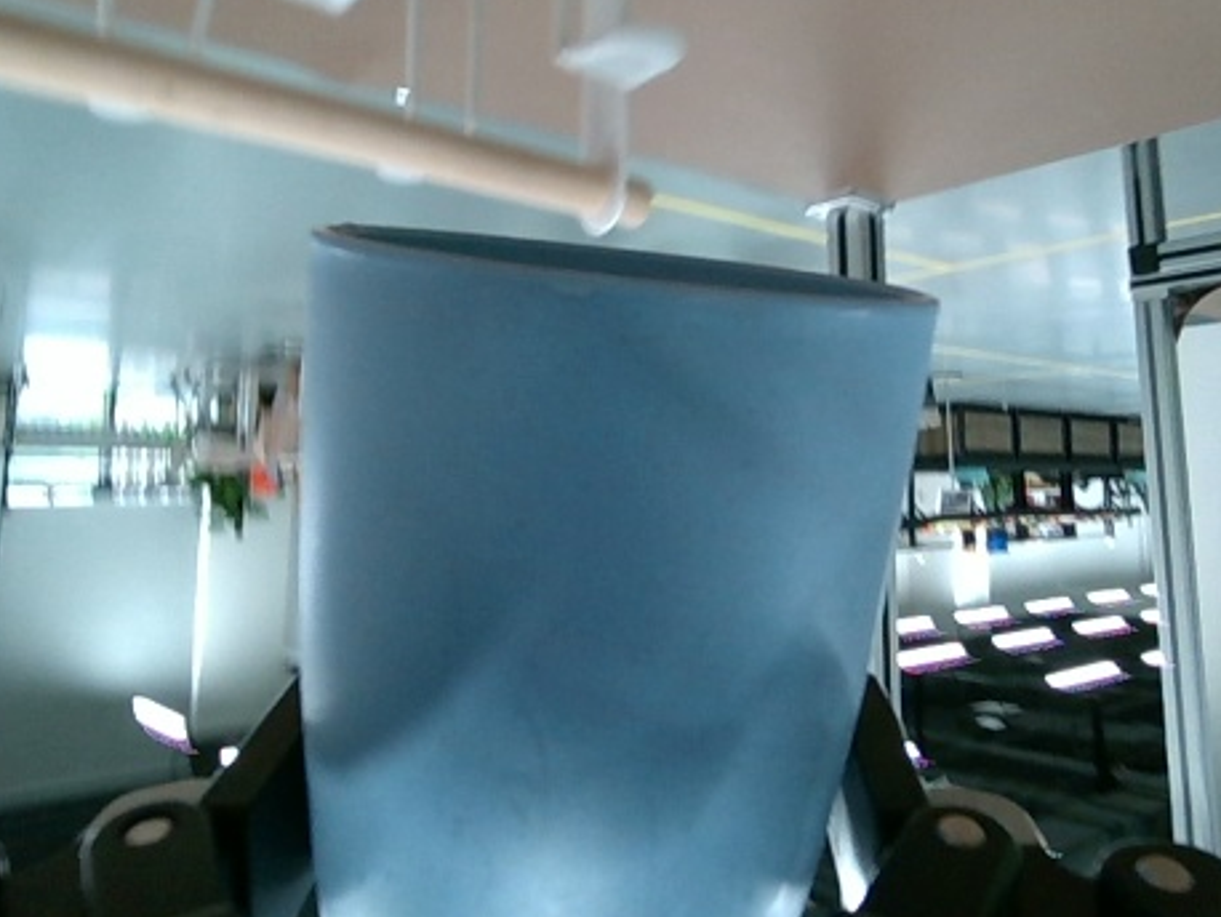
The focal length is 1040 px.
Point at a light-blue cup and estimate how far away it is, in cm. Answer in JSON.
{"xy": [590, 598], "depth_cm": 9.7}
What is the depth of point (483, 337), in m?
0.092
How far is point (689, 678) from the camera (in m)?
0.100
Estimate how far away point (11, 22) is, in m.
0.190
